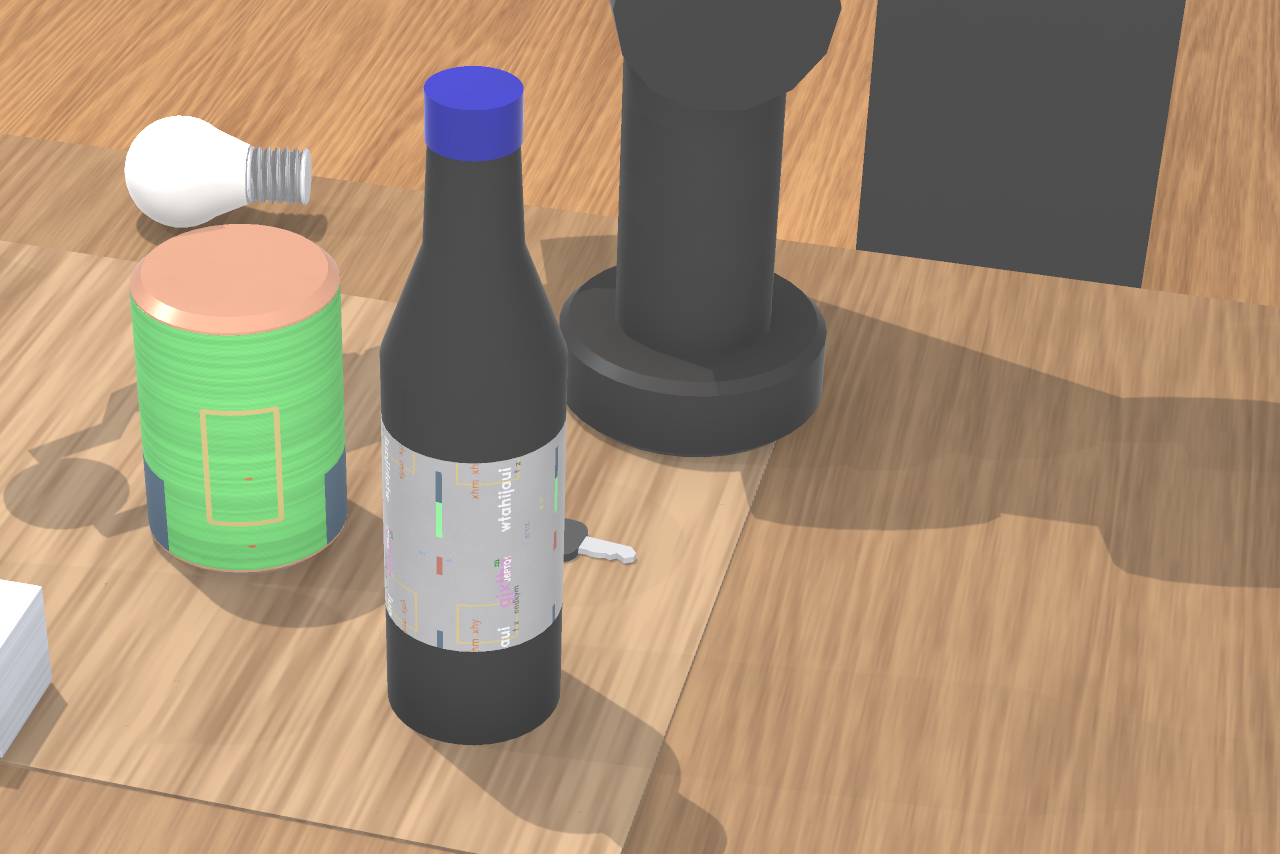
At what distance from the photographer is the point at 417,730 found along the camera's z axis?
3.016 feet

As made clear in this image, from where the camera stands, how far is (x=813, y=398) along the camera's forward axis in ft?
3.552

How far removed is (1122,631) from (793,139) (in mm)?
2054

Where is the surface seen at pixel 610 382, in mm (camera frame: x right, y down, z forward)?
(-12, -17, 1055)

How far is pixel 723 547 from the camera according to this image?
3.332ft

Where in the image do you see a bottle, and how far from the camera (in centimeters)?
[473,438], 84.7 centimeters

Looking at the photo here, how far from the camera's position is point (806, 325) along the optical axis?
108.5cm

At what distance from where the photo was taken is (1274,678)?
3.158 feet

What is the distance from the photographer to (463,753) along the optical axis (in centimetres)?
91.1

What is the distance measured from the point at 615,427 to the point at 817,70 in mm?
2135

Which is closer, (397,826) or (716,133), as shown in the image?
(397,826)

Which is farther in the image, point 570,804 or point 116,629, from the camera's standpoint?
point 116,629

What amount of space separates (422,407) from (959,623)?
0.243 meters

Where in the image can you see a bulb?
(208, 172)

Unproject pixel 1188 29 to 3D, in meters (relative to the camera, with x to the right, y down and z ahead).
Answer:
(0.664, -0.481, 3.277)

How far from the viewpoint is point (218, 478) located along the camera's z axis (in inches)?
37.92

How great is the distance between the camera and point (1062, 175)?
2.222 metres

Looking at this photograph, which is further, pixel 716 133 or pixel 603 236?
pixel 603 236

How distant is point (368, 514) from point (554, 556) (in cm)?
15.3
